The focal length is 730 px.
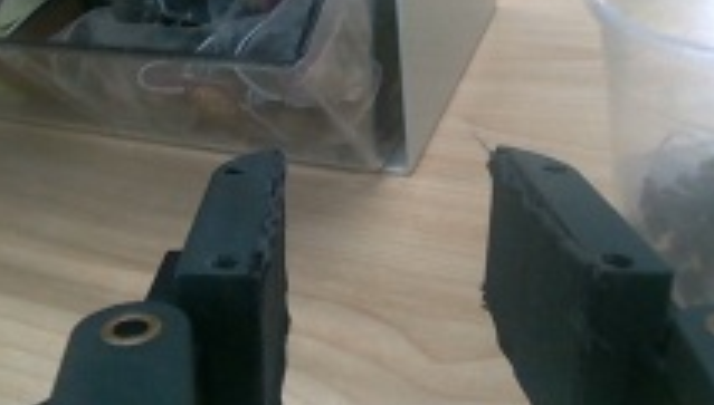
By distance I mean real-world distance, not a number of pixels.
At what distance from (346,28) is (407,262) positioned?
0.253 ft

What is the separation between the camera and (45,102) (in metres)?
0.308

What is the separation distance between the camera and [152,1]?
0.278 m

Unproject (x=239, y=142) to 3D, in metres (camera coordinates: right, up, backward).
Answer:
(-0.046, 0.024, -0.281)

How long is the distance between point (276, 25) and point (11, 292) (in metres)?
0.137

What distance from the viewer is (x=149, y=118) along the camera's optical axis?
286 mm

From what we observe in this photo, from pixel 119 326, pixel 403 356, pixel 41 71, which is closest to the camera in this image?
pixel 119 326

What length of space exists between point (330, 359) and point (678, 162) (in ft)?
0.356

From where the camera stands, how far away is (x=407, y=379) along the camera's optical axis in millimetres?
206

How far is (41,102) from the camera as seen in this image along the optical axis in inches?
12.17

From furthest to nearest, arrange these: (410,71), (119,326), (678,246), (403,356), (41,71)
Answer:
(41,71) → (410,71) → (403,356) → (678,246) → (119,326)

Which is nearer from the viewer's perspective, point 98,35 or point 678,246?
point 678,246

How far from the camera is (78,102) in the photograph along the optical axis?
0.958 ft

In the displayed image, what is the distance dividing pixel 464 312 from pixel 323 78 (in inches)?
3.20

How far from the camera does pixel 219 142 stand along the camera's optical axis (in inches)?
11.33

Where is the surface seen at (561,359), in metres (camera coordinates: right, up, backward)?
(0.022, -0.017, -0.081)

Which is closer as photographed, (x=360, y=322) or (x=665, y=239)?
(x=665, y=239)

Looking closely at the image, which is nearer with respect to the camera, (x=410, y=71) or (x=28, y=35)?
(x=410, y=71)

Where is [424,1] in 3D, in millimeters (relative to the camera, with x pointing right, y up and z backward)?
(23, 70, -253)

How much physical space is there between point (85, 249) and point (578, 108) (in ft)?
0.633

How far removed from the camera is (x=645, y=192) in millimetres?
185

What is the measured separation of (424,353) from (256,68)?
9.3cm

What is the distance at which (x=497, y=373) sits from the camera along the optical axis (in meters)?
0.203
